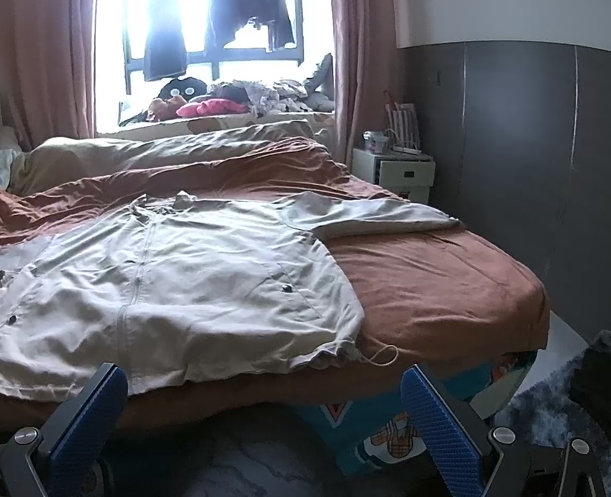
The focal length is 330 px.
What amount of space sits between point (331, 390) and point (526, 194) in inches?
57.22

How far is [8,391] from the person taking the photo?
24.1 centimetres

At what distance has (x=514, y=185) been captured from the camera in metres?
1.373

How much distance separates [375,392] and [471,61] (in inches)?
69.87

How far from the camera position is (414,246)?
2.302ft

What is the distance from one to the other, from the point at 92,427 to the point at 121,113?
8.754 ft

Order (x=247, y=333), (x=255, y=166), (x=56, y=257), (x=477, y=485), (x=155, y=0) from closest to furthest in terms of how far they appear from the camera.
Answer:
(x=477, y=485) → (x=247, y=333) → (x=56, y=257) → (x=255, y=166) → (x=155, y=0)

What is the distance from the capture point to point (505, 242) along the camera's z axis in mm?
1481

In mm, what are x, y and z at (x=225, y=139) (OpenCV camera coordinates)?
(-341, -483, 1376)

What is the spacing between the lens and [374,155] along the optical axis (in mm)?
1758

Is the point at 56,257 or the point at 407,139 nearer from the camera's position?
the point at 56,257

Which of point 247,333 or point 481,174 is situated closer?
point 247,333

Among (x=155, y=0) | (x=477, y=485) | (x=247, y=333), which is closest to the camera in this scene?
(x=477, y=485)

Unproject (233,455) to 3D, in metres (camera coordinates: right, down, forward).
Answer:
(-0.064, 0.196, 0.267)

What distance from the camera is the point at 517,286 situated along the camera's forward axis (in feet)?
1.743

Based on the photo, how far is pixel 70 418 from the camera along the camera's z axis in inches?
2.67

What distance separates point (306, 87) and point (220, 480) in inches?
93.60

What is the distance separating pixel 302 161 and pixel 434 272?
2.356 feet

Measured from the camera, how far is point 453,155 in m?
1.735

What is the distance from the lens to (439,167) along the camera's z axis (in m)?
1.868

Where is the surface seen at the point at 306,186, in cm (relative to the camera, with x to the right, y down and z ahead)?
(0.6, -20.2, 107.4)

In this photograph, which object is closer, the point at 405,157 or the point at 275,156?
the point at 275,156

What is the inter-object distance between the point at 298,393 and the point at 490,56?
1770 mm
